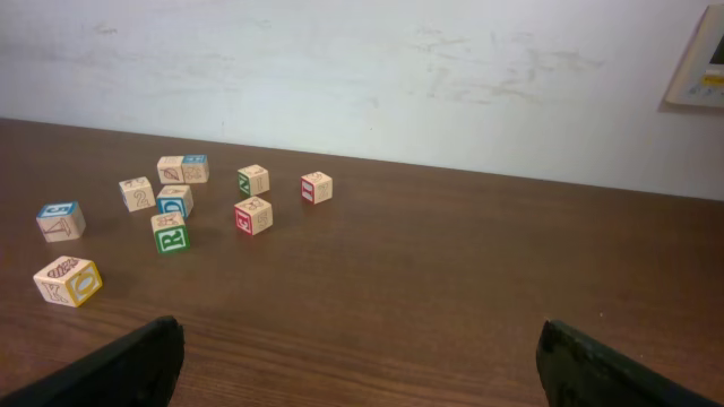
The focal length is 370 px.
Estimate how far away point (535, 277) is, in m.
0.386
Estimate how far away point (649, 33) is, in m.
0.487
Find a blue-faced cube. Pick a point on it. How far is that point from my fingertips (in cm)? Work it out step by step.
Where the fingertips would meet: at (358, 337), depth: about 9.5 cm
Blue-faced cube: at (61, 222), depth: about 38.0 cm
Forward = object depth - fingertip depth = 38.0 - 9.5 = 28.5 cm
Right of the fingertips: about -31.1 cm
Down from the fingertips: about -1.4 cm
Total distance = sqrt(forward^2 + right^2 + down^2) = sqrt(28.5^2 + (-31.1)^2 + (-1.4)^2) = 42.2 cm
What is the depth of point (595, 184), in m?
0.605
